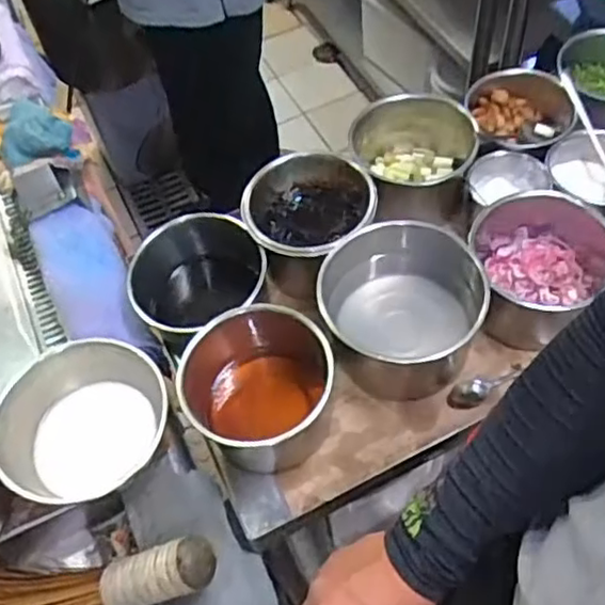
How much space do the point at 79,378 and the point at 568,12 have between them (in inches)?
46.76

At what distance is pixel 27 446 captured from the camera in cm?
68.2

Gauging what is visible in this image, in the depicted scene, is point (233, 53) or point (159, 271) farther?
point (233, 53)

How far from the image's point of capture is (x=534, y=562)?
1.528ft

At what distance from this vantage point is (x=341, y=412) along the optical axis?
0.78m

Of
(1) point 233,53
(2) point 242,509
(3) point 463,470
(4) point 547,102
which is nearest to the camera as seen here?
(3) point 463,470

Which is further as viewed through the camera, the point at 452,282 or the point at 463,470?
the point at 452,282

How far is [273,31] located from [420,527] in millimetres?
2303

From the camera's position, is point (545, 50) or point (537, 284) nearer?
point (537, 284)

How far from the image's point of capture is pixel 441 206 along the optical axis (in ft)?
2.84

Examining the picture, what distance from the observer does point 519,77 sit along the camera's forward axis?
35.94 inches

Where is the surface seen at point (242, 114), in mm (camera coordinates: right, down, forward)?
(-128, -402, 1472)

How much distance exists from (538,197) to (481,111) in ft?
0.64

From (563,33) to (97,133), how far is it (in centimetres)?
117.9

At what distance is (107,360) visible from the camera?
28.64 inches

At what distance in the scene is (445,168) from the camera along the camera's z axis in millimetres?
936

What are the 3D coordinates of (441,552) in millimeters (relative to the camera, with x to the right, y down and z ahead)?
(100, 180, 500)

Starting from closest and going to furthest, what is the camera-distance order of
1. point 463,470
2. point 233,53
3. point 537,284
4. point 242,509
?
point 463,470 → point 242,509 → point 537,284 → point 233,53

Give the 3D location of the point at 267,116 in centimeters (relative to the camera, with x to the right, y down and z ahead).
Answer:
(-7.9, -41.7, 154.3)

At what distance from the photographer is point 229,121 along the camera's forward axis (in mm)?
1476

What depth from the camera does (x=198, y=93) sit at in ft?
4.50

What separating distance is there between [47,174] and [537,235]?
0.62 m

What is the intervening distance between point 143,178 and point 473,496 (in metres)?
1.64
